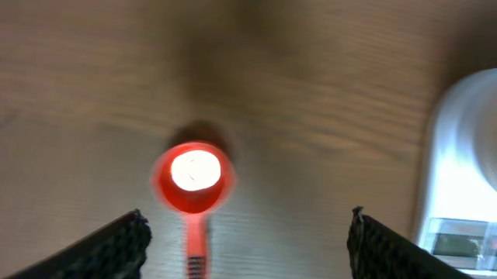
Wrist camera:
Should the end effector go left or right so it's aligned with the scale located at <456, 231>?
=> right
My camera shows the scale located at <456, 231>; should I move up or down in this frame to point straight at it?
=> down
In this picture, how far from the camera is the scale located at <456, 231>?
=> 9.8 inches
